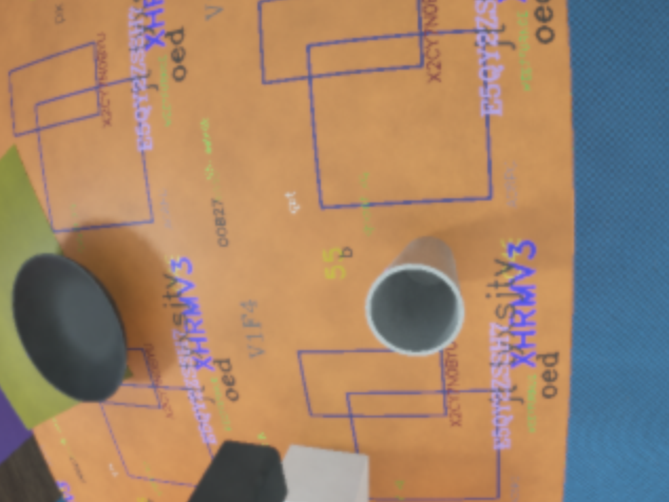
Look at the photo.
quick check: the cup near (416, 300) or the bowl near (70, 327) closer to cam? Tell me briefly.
The cup, it seems.
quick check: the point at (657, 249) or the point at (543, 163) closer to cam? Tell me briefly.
The point at (543, 163), it seems.
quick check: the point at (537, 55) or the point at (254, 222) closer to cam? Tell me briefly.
The point at (537, 55), it seems.
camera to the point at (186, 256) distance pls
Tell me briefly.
That's 50.7 cm.
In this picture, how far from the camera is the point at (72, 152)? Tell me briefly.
51.2 cm.
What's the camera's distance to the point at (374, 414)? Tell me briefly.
About 50.4 cm from the camera.
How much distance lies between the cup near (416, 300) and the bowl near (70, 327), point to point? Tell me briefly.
It's about 41.2 cm.
